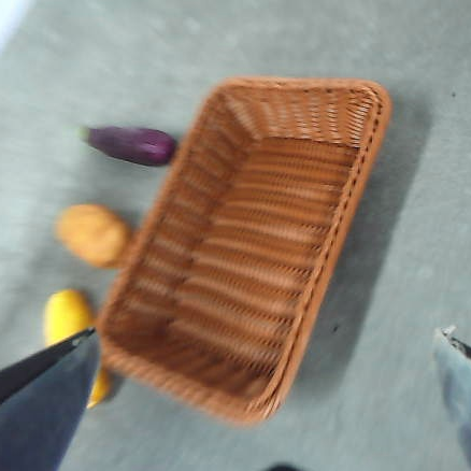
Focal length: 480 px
Operator: To get to the woven brown basket at (208, 316), does the purple eggplant need to travel up or down in the frame?
[A] down
[B] up
Robot: A
Operator: Does the purple eggplant need moving right or left to be centred horizontally in the frame?
[A] left
[B] right
Robot: B
